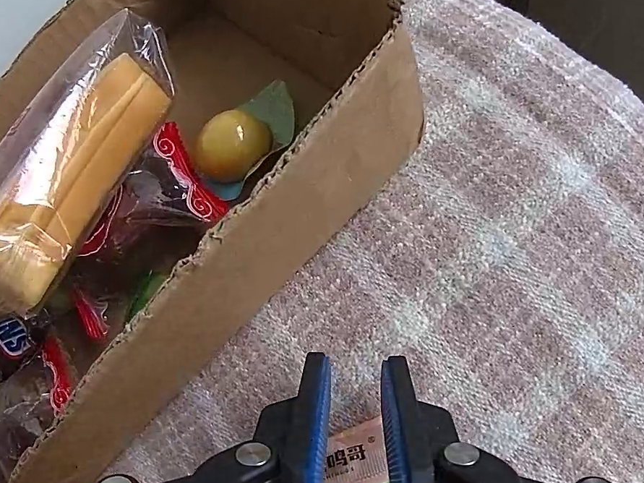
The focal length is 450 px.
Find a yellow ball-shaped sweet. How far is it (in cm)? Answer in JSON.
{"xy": [231, 143], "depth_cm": 15.3}
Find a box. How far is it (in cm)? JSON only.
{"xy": [247, 9], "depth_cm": 17.8}
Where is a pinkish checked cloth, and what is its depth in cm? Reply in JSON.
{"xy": [572, 286], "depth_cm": 13.2}
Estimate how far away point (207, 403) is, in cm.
15.1
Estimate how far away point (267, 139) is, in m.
0.159
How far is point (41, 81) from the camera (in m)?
0.175
